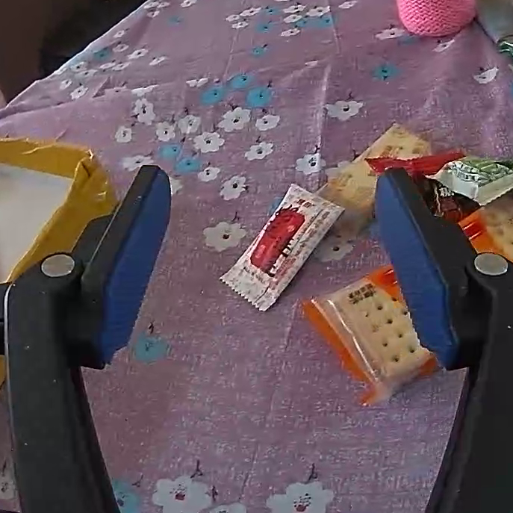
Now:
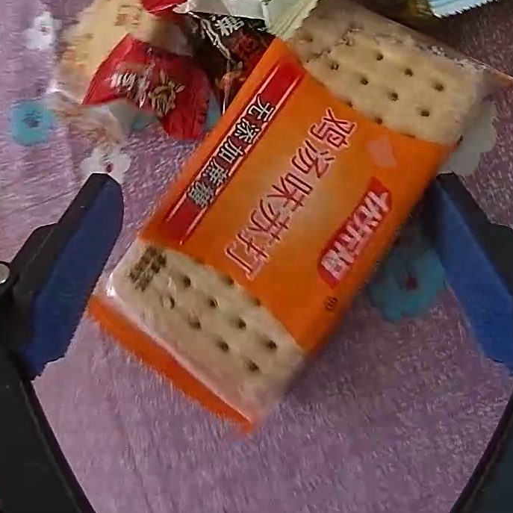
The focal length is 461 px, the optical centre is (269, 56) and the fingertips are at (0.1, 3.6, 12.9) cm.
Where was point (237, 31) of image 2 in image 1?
[448, 197]
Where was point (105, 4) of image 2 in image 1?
[363, 162]
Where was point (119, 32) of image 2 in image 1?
[370, 180]
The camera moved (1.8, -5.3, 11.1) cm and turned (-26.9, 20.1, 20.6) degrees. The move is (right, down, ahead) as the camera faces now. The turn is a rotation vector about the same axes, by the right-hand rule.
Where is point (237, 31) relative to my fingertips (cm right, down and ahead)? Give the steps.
In image 1: (448, 197)
Lens distortion: too large to triangulate
Estimated depth ≈ 13.6 cm
Right of the camera = (x − centre x) × depth ÷ focal length = (237 − 269) × 13.6 ÷ 461 = -0.9 cm
Down from the camera = (y − centre y) × depth ÷ focal length = (31 − 56) × 13.6 ÷ 461 = -0.7 cm
From the fingertips = (right, down, depth) − fingertips = (-0.9, -0.7, 13.6) − (0.1, 3.6, 12.9) = (-1.0, -4.3, 0.7) cm
If I closed now, would that point be between the fingertips? no
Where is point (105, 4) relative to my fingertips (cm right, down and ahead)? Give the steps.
In image 1: (363, 162)
Lens distortion: too large to triangulate
Estimated depth ≈ 16.7 cm
Right of the camera ≈ -6.2 cm
Down from the camera ≈ -2.0 cm
From the fingertips = (right, down, depth) − fingertips = (-6.2, -2.0, 16.7) − (0.1, 3.6, 12.9) = (-6.3, -5.6, 3.8) cm
If I closed now, would that point be between the fingertips? no
